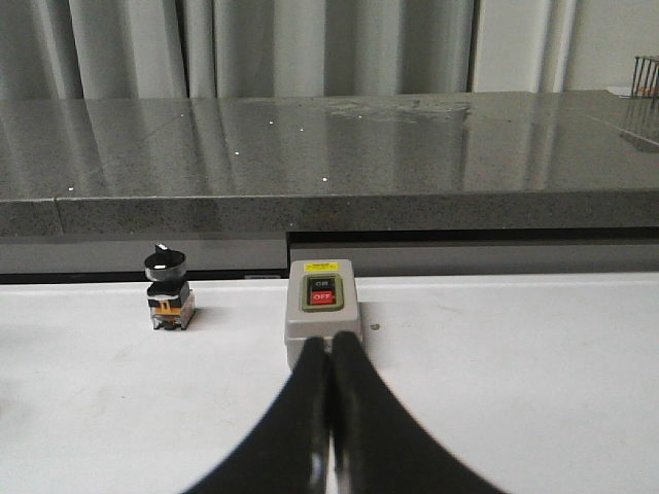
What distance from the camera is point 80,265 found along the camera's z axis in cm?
54.6

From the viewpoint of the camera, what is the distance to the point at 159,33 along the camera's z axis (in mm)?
987

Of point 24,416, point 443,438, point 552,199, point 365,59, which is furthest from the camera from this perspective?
point 365,59

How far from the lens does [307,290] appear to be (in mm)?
421

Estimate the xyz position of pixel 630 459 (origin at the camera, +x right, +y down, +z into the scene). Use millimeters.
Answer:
(194, 143, 325)

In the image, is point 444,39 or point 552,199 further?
point 444,39

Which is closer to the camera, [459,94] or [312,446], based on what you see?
[312,446]

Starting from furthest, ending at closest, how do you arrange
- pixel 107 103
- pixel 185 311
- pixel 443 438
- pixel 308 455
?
pixel 107 103, pixel 185 311, pixel 443 438, pixel 308 455

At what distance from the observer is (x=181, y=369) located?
1.350 ft

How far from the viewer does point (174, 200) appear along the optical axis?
19.83 inches

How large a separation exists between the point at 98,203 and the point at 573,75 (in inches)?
39.21

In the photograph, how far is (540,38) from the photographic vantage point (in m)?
1.036

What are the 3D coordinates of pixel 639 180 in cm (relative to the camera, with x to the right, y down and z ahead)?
(32.7, -5.7, 53.3)

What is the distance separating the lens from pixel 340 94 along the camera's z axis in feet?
3.601

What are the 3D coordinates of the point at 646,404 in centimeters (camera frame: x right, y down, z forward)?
(23.1, 12.3, 37.0)

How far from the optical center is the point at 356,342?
0.105m

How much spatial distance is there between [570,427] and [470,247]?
0.228 m

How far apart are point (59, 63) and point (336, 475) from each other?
44.93 inches

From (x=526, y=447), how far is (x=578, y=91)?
3.186 ft

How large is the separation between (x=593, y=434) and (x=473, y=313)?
156 mm

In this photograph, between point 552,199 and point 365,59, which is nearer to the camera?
point 552,199

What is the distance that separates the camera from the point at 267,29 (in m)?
1.048

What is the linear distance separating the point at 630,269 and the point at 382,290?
0.276m
